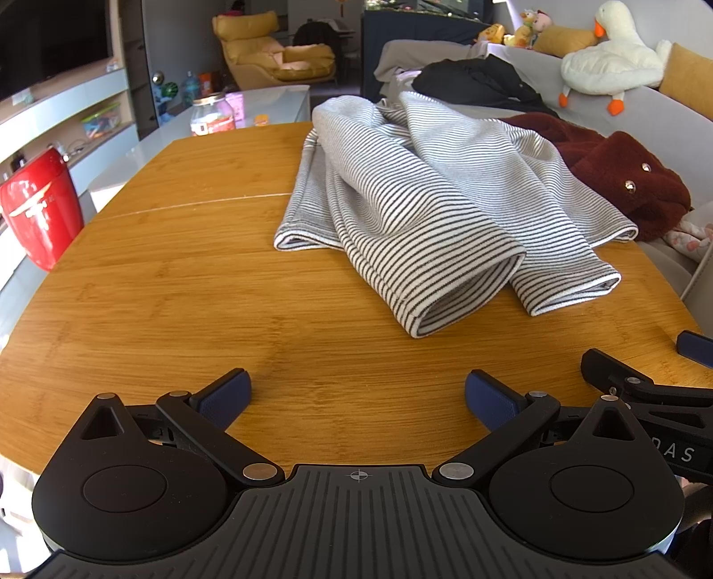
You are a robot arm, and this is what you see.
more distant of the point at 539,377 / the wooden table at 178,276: wooden table at 178,276
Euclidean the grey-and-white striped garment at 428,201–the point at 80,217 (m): 1.06
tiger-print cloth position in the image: Tiger-print cloth not visible.
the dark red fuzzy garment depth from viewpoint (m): 0.35
